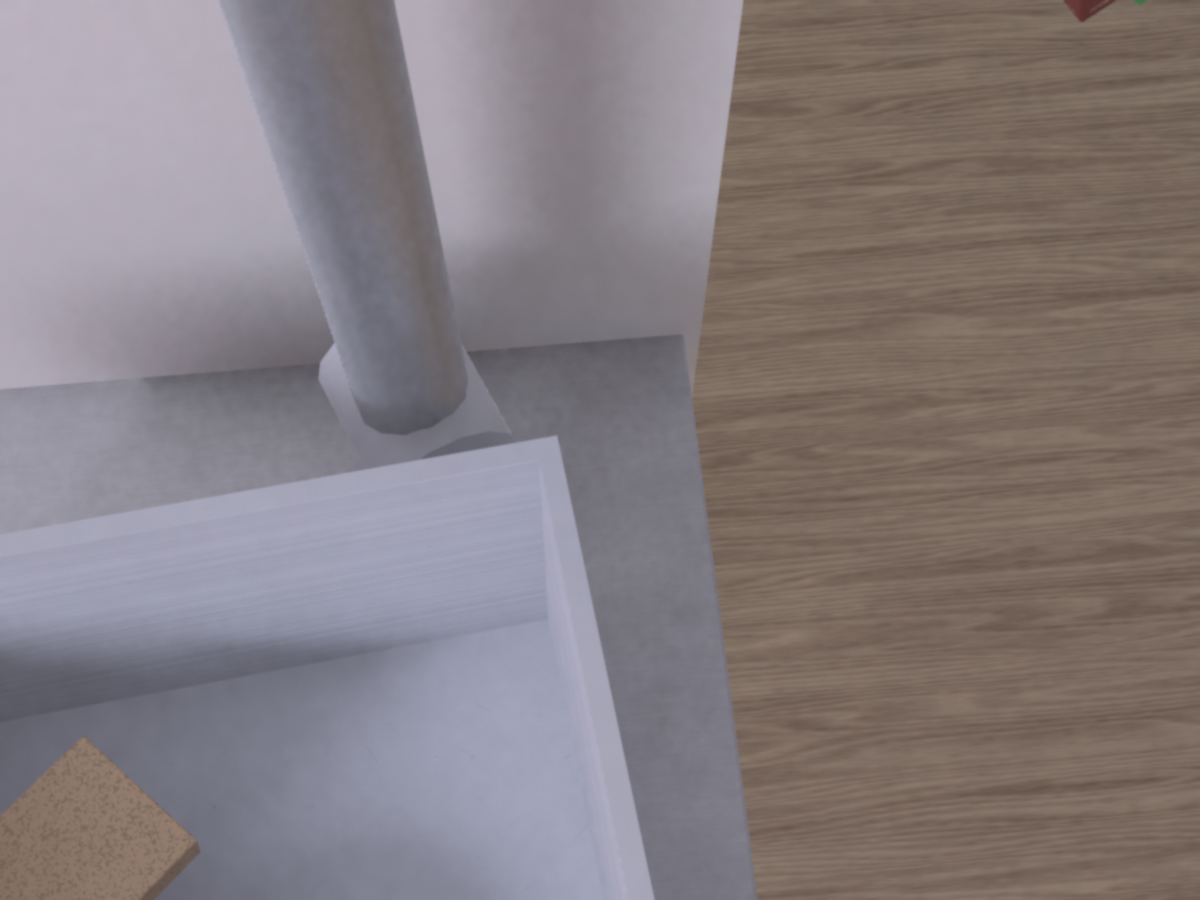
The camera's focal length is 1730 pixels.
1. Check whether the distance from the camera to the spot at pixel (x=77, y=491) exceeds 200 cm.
No
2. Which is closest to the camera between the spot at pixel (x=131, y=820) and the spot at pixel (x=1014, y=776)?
spot at pixel (x=131, y=820)
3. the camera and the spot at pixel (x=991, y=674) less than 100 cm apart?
No
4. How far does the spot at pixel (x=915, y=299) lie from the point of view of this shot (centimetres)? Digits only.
211
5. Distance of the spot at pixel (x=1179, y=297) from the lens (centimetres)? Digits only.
211
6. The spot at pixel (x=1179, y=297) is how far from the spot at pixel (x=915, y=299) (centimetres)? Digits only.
32
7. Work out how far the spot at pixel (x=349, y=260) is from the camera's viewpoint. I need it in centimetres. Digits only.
68
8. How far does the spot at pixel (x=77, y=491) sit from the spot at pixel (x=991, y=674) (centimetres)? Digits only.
120
